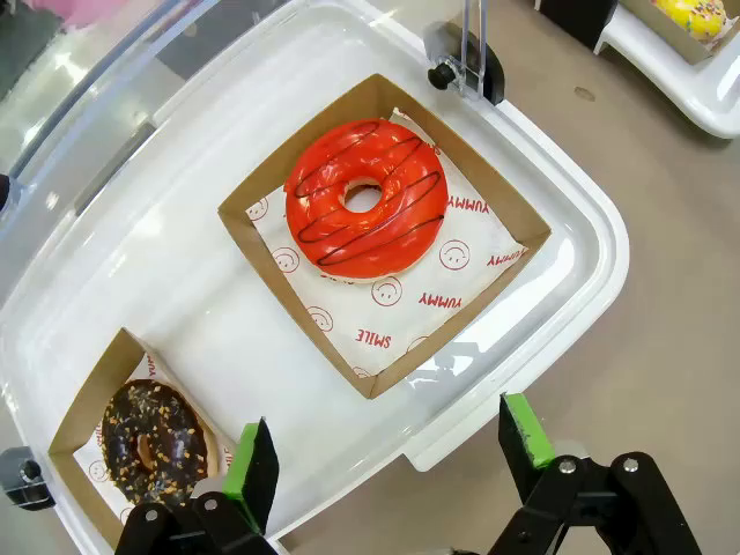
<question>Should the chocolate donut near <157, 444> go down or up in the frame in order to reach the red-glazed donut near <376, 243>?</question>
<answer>Up</answer>
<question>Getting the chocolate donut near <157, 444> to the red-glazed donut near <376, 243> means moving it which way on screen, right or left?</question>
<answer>Right</answer>
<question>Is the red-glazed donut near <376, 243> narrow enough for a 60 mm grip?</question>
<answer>No</answer>
